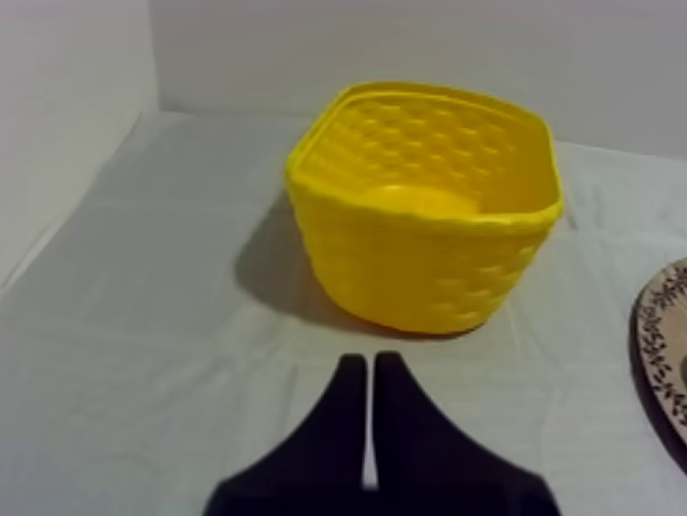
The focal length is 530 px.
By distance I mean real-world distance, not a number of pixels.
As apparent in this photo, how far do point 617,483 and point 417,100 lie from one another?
14.86 inches

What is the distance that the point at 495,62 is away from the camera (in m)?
0.628

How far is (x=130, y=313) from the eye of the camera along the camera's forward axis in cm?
39.9

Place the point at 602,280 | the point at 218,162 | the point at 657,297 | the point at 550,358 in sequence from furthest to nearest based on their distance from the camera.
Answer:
the point at 218,162
the point at 602,280
the point at 657,297
the point at 550,358

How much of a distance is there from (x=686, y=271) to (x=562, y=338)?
17.8 centimetres

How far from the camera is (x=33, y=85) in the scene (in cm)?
42.1

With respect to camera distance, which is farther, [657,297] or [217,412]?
[657,297]

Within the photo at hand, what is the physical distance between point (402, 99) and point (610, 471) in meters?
0.372

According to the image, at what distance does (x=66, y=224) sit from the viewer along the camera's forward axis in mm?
494

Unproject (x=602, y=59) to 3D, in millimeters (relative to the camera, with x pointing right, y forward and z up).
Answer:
(339, 603, 262)

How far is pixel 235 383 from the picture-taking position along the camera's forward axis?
35.0 cm

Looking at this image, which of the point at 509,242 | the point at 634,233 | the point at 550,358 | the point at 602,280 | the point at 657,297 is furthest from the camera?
the point at 634,233

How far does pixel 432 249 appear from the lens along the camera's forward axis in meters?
0.322

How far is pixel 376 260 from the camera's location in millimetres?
341

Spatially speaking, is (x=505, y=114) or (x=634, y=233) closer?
(x=505, y=114)

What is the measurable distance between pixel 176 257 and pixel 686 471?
44.5 centimetres

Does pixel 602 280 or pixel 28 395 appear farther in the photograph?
pixel 602 280

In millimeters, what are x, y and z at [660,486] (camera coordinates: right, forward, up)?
(207, 278, -150)

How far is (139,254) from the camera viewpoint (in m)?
0.459

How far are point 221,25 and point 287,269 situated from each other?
386 mm

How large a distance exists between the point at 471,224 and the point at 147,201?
1.179 feet

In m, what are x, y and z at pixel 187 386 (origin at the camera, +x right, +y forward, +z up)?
(-0.107, 0.345, -0.087)

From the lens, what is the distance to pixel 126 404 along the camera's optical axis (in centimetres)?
33.0
